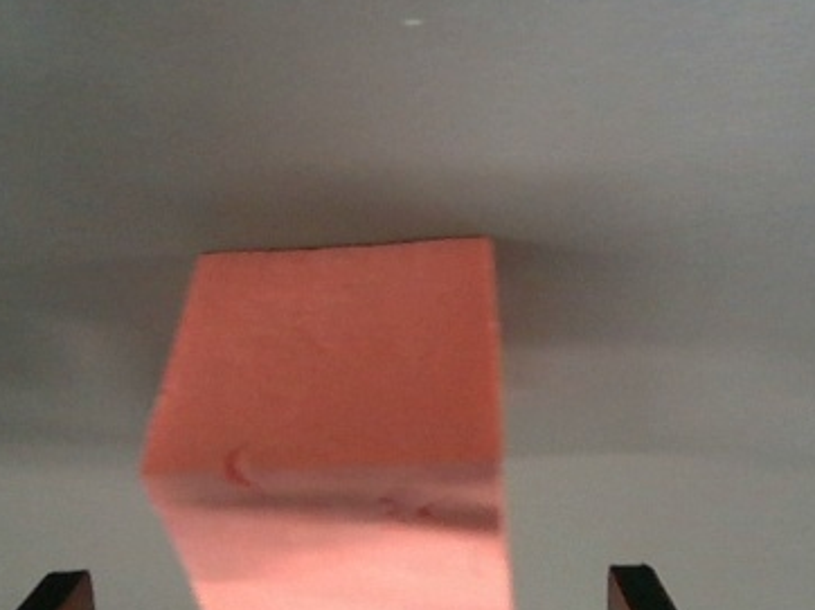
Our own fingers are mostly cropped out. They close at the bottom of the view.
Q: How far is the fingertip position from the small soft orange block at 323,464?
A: My estimate: 32 millimetres.
